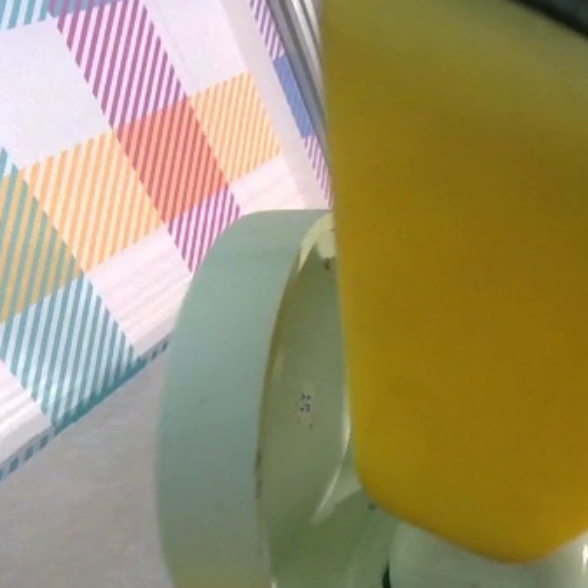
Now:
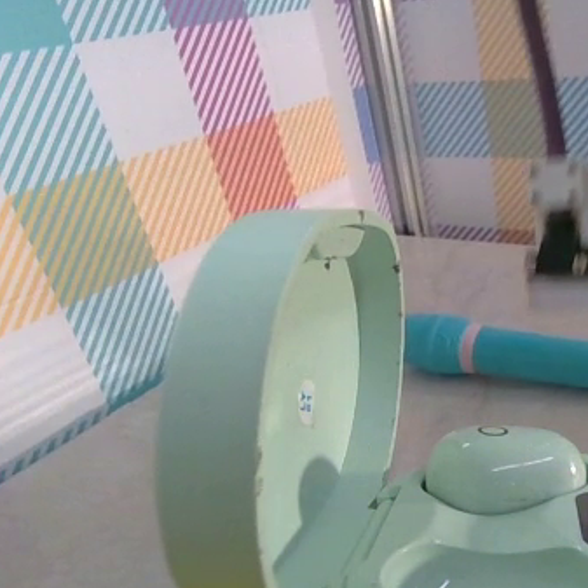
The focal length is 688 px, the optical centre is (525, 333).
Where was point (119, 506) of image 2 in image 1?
[65, 534]
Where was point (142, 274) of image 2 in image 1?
[68, 287]
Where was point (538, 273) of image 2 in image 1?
moved
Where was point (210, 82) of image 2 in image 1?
[108, 71]
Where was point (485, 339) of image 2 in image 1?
hidden
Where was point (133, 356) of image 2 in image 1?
[73, 374]
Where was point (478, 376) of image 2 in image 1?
hidden
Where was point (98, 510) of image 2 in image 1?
[44, 541]
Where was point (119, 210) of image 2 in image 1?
[29, 221]
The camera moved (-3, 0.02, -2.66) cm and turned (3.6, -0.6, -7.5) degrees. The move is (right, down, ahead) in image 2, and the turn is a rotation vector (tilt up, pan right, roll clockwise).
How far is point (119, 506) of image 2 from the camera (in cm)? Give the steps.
Same point in image 1: (65, 534)
Lens distortion: too large to triangulate
Depth ~ 42.4 cm
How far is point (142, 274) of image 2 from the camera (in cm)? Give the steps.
Same point in image 1: (68, 287)
Lens distortion: too large to triangulate
Depth ~ 56.9 cm
